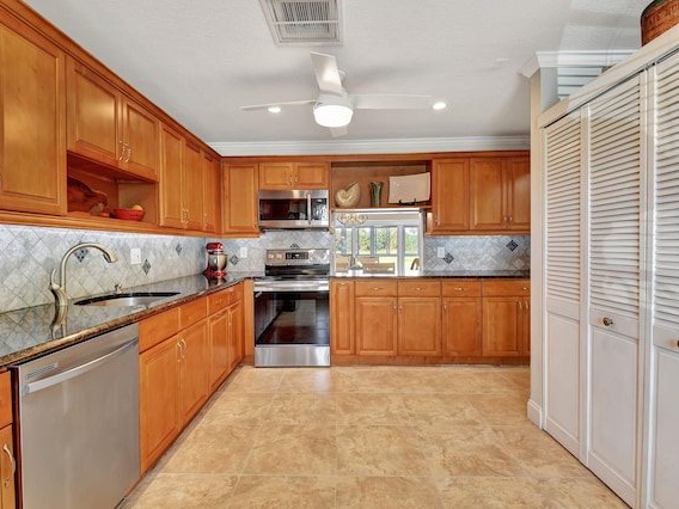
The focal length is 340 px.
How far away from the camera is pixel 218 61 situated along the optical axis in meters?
2.16

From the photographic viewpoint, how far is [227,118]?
124 inches

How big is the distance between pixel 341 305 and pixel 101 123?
247 centimetres

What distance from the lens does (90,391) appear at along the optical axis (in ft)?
4.31

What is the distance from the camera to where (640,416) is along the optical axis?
1525mm

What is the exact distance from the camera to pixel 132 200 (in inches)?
95.7

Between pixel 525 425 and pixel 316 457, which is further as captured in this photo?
pixel 525 425

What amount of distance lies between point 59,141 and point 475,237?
3.84 metres

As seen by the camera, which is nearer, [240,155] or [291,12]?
[291,12]

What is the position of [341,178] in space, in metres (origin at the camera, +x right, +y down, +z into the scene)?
(0.01, -0.93, 4.09)

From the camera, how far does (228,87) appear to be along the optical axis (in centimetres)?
251

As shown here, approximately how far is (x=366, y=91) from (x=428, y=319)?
7.31 feet

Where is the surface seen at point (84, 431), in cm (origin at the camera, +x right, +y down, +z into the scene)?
(-101, 70, 129)

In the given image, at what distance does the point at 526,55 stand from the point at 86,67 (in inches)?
101

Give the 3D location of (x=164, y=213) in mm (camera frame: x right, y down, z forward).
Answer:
(-1317, -310, 2479)

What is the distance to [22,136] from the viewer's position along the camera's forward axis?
1360 mm

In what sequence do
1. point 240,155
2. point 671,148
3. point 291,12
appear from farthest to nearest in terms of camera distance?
point 240,155, point 291,12, point 671,148

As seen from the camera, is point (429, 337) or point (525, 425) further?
point (429, 337)

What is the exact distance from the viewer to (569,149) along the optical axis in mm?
1971

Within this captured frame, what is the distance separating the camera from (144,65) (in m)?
2.19

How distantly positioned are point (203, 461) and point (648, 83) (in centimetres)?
290

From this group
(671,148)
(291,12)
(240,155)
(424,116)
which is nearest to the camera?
(671,148)

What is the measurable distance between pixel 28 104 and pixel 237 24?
1.06 meters
